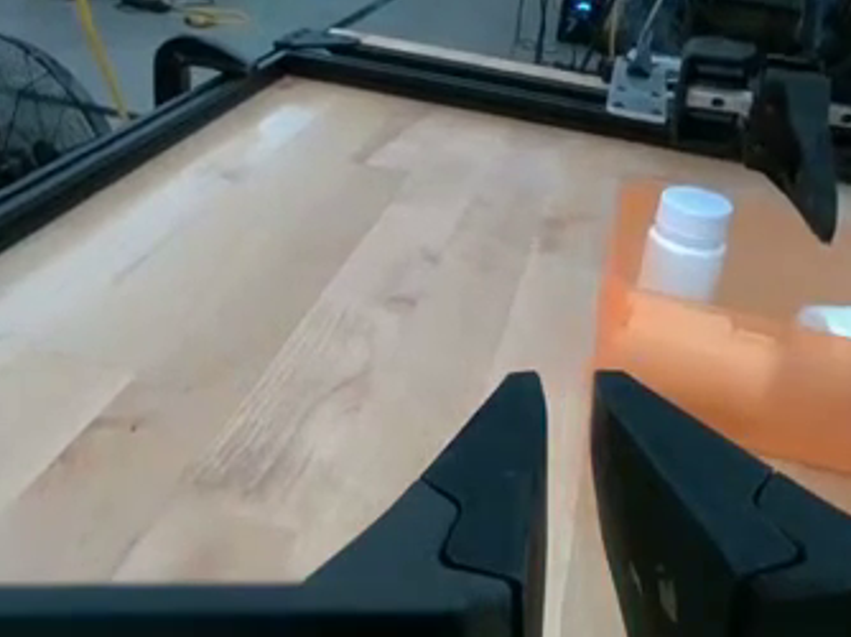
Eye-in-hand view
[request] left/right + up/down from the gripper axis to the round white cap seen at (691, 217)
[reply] 80 millimetres right and 55 millimetres down
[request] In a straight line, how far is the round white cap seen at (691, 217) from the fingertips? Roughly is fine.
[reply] 272 millimetres
